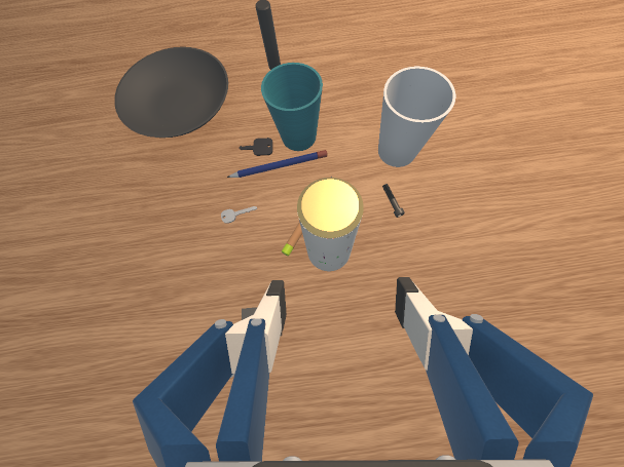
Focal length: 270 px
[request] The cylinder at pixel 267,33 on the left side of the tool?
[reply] yes
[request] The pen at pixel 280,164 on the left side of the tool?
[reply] yes
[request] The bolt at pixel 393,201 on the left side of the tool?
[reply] no
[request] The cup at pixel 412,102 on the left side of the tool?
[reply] no
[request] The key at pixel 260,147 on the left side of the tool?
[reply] yes
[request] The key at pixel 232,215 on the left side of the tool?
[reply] yes
